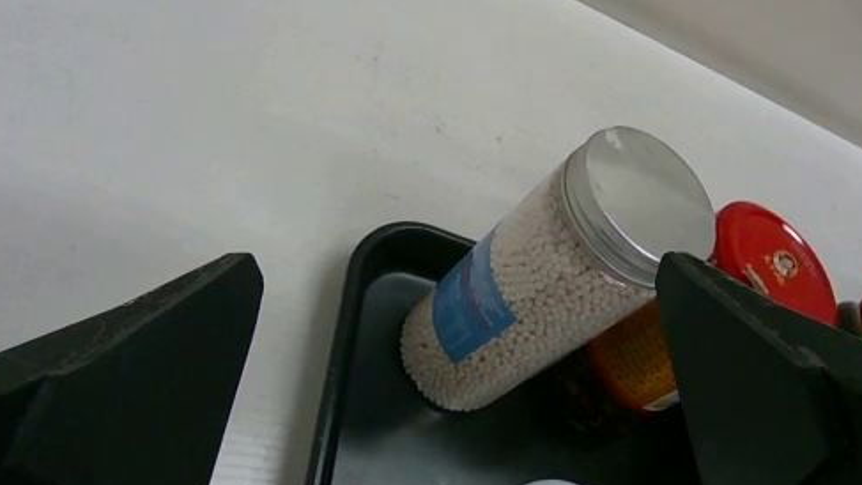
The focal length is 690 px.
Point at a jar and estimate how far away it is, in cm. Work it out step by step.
Pixel: (570, 261)
Endpoints: (503, 217), (599, 331)
Span in pixels = sqrt((599 - 503)**2 + (331 - 217)**2) = 149 px
True span ~ 5.5 cm
Depth = focal length * true span / span in pixels = 690 * 5.5 / 149 = 25.5 cm
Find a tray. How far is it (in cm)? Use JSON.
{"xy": [397, 464], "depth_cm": 29.5}
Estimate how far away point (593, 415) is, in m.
0.34
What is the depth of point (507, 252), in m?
0.26
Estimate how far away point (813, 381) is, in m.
0.08
